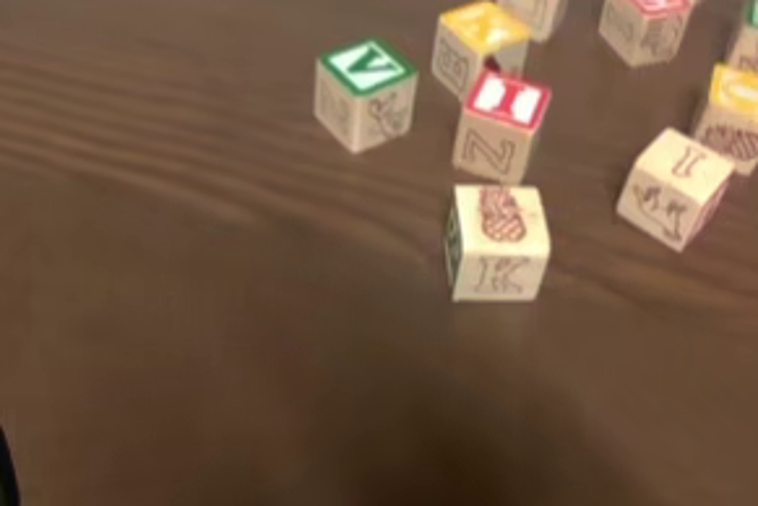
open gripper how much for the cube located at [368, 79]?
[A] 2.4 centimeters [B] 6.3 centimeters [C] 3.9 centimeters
C
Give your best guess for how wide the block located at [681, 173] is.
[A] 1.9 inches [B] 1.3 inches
B
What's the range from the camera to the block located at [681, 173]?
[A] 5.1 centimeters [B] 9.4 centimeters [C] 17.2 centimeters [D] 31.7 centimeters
D
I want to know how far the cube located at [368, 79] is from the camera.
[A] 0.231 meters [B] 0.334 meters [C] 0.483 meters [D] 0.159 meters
B
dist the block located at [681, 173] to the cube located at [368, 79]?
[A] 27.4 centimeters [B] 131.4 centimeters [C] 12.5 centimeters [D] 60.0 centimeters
C
